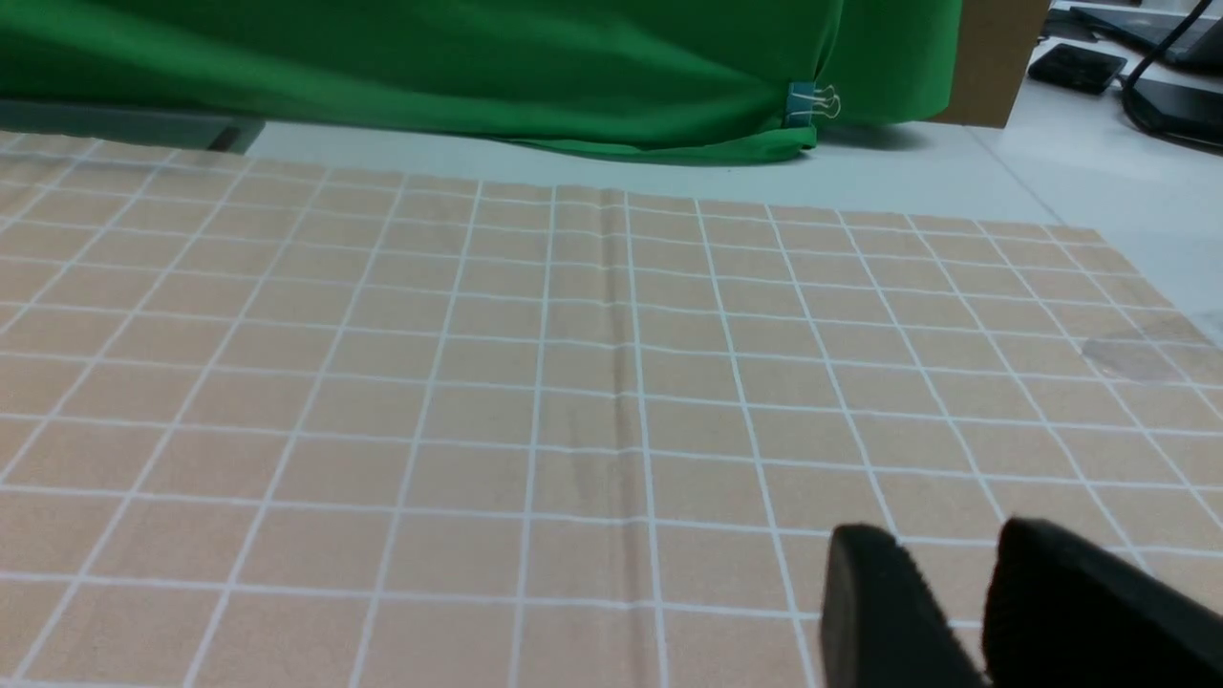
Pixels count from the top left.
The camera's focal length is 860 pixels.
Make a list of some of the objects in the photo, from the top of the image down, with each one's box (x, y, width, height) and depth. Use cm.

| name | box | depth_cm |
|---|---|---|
| green cloth | [0, 0, 960, 163] | 58.1 |
| brown cardboard box | [932, 0, 117, 128] | 65.0 |
| black plastic device | [1028, 44, 98, 51] | 78.8 |
| black plastic device | [1132, 79, 91, 66] | 71.2 |

